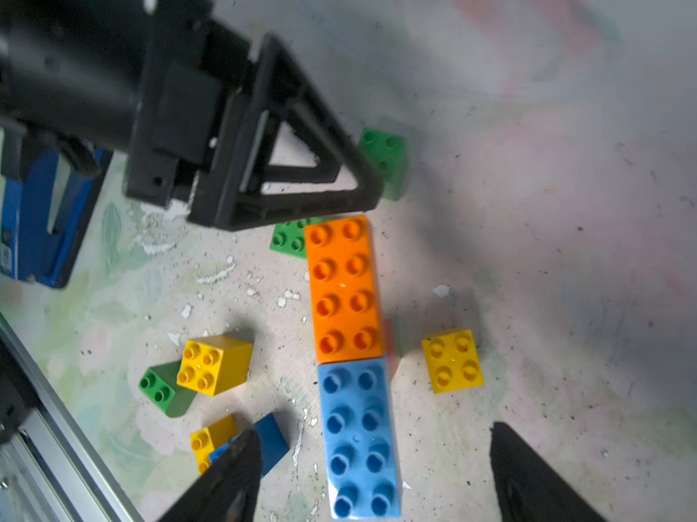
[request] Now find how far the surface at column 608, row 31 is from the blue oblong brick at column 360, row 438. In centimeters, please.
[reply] 32.5
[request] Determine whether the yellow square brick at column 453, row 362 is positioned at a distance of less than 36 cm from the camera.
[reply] yes
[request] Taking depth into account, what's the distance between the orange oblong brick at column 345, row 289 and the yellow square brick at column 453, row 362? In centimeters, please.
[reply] 9.1
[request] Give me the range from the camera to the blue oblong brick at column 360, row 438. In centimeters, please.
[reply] 12.8
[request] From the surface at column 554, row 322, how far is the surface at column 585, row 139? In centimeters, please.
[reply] 13.1
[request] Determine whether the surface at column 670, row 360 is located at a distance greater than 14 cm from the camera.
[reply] yes
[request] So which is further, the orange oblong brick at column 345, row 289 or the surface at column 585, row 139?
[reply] surface at column 585, row 139
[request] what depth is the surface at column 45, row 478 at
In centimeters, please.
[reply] 29.2
